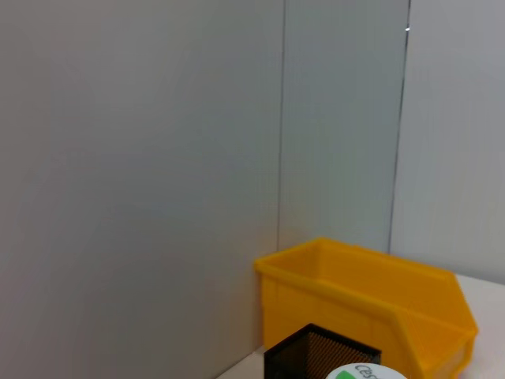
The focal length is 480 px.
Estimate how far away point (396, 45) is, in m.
0.824
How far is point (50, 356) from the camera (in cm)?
38.8
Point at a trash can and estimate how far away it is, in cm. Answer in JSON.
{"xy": [371, 317], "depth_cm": 47.6}
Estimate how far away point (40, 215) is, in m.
0.364
